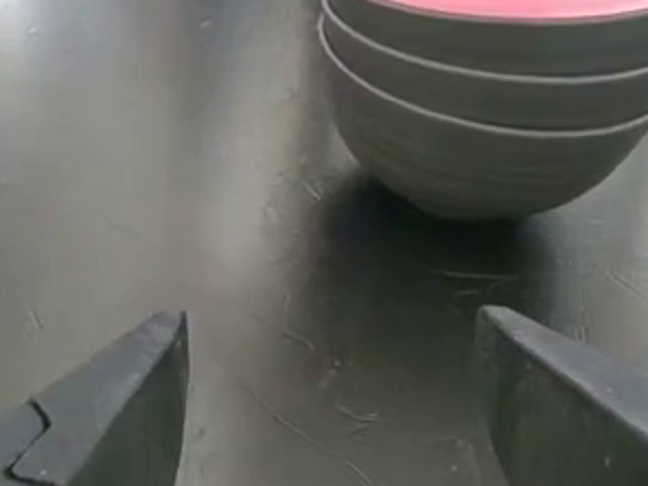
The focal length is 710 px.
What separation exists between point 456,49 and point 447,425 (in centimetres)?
13.2

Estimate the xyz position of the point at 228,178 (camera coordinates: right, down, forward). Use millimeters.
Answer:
(-48, -32, 349)

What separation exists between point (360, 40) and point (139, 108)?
17.3 centimetres

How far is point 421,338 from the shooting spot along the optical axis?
0.934 ft

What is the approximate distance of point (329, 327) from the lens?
0.28m

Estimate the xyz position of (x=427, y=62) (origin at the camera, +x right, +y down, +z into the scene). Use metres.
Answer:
(0.036, -0.064, 0.251)

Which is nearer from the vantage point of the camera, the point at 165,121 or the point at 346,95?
the point at 346,95

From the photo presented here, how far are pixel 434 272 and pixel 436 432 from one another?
8.1 cm

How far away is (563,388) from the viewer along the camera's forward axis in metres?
0.08

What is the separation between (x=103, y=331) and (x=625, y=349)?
0.677 feet

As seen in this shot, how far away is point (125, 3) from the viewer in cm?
48.9

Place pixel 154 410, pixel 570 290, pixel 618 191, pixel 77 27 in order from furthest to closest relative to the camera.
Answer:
pixel 77 27
pixel 618 191
pixel 570 290
pixel 154 410

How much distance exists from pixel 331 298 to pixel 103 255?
0.327 feet

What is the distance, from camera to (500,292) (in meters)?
0.31

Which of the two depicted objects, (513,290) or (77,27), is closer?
(513,290)

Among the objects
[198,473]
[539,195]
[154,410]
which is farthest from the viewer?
[539,195]

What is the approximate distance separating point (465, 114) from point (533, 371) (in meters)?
0.18

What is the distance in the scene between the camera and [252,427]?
24.6 centimetres

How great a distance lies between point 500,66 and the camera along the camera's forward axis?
0.803ft

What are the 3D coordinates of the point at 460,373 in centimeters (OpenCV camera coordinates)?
(5.1, 4.9, 27.5)

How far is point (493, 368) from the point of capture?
0.333 ft

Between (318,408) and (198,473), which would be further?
(318,408)

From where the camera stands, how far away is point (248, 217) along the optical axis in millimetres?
329
